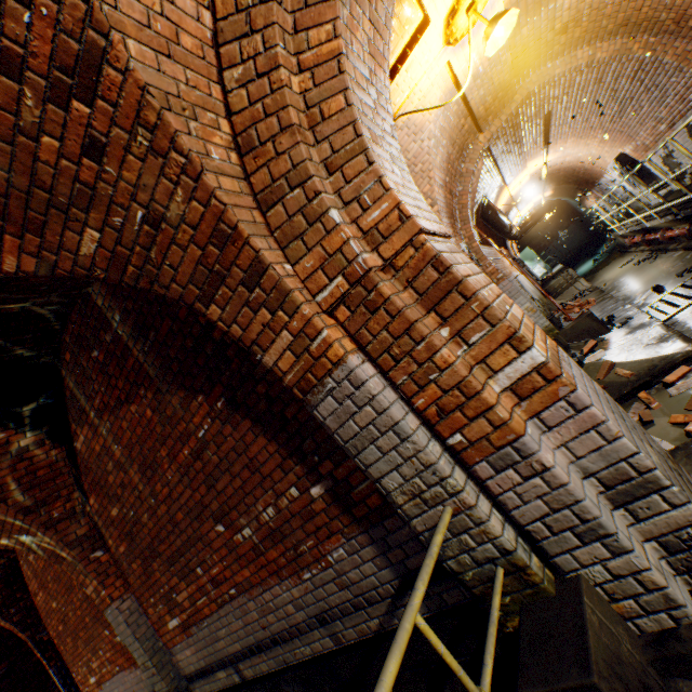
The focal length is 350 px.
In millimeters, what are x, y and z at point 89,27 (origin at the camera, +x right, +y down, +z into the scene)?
(-1120, -1389, 1509)

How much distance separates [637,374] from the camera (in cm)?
467

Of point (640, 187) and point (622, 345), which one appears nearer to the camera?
point (622, 345)

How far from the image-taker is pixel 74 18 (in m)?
1.49

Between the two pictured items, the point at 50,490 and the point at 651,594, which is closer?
the point at 651,594

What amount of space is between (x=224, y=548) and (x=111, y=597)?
249cm

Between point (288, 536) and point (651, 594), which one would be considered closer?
point (651, 594)

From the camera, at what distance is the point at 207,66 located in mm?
1951

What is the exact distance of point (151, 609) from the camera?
4.36 m

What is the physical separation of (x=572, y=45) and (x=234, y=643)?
991 cm

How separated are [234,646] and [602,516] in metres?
3.87

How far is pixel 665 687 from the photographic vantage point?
1467 mm

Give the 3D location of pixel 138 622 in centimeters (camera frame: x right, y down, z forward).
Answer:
(-264, 352, 441)

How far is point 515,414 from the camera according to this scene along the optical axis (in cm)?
175

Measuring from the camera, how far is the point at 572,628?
146 cm

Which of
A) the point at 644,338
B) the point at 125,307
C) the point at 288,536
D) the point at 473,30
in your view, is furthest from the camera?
the point at 644,338

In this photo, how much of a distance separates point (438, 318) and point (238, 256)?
118 cm

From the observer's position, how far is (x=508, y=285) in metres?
7.43

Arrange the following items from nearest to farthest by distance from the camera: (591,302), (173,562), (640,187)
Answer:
(173,562), (591,302), (640,187)

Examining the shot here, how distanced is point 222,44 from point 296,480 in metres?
2.79

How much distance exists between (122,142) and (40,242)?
881 millimetres

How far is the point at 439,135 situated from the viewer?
555 centimetres

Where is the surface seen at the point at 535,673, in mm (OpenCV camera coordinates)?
(779, 1342, 1420)
